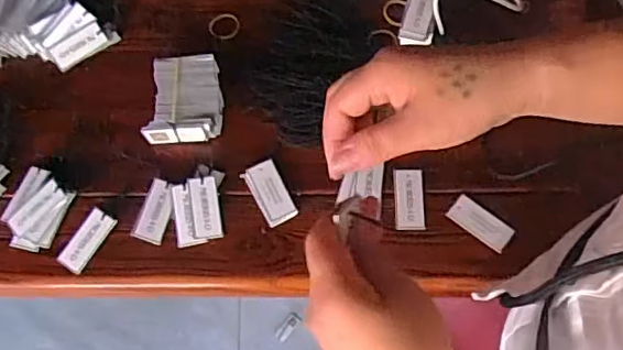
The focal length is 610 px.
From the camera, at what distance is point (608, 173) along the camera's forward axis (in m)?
0.528

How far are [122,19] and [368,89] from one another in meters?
0.412

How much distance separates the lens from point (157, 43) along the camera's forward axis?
0.645 m

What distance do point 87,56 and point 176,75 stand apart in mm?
118

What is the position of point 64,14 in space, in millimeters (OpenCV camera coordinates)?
(-255, -165, 633)

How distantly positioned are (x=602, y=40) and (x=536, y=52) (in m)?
0.036

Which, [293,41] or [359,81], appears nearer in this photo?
[359,81]

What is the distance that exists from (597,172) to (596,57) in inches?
9.53

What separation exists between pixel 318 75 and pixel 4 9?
0.347 metres

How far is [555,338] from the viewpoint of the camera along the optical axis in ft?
1.146

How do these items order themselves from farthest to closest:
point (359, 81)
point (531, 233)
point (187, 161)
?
1. point (187, 161)
2. point (531, 233)
3. point (359, 81)

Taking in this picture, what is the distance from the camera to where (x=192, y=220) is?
557 millimetres

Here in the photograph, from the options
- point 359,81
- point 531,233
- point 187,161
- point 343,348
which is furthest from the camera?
point 187,161

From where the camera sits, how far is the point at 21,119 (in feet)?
1.966

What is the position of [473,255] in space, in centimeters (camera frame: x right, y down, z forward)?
(14.1, 7.0, 53.2)

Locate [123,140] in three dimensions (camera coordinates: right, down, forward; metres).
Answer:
(-0.184, -0.034, 0.599)

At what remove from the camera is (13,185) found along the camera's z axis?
0.590m

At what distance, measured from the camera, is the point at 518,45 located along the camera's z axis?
0.325m

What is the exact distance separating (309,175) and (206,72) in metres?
0.145

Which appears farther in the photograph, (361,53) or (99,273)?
(361,53)

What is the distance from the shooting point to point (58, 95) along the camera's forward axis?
61.9cm

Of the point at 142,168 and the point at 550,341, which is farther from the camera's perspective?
the point at 142,168

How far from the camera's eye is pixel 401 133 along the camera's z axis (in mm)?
326
